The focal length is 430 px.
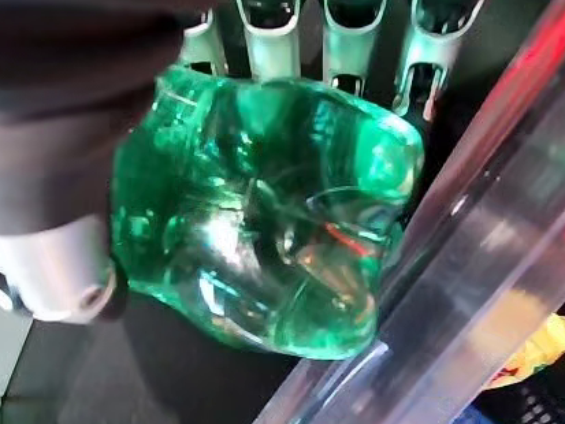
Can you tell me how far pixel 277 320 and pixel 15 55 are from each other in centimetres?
7.3

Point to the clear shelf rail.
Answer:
(512, 227)

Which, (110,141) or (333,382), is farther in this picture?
(333,382)

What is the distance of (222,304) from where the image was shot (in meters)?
0.10

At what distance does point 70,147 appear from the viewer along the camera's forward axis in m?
0.06

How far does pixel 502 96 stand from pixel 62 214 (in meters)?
0.12

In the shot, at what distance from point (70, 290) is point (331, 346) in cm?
5.7

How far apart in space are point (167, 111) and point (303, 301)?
6.1cm

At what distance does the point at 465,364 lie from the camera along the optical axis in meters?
0.14

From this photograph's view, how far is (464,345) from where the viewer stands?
0.441ft

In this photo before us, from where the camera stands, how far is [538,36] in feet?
0.39

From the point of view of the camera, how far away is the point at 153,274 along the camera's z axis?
0.11m

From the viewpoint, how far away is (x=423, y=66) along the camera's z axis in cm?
11.9

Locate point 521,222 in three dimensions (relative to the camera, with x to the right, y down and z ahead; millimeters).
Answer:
(70, 3, 125)

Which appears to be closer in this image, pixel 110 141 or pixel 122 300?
pixel 110 141

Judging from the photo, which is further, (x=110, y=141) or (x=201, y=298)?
(x=201, y=298)

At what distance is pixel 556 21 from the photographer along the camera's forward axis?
11.6 cm

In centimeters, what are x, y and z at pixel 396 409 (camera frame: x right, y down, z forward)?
(3.8, 6.6, 14.2)
